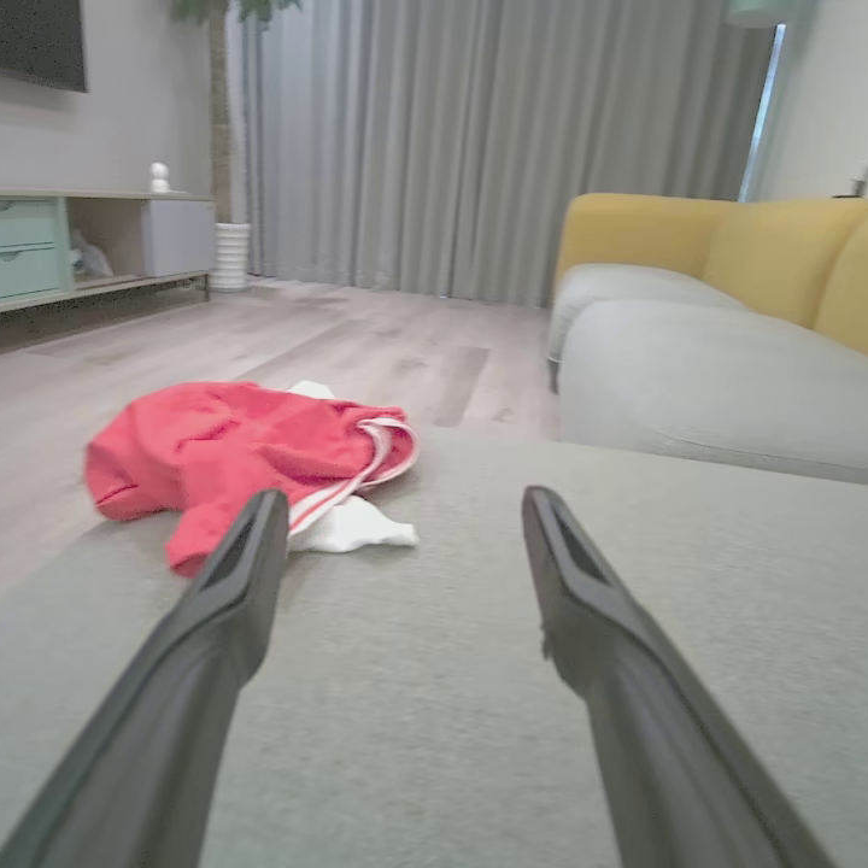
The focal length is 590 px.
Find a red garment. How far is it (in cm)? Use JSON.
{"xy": [222, 462], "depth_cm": 30.4}
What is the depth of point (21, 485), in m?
1.138
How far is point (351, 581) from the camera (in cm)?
29.9
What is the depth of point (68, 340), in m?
2.119
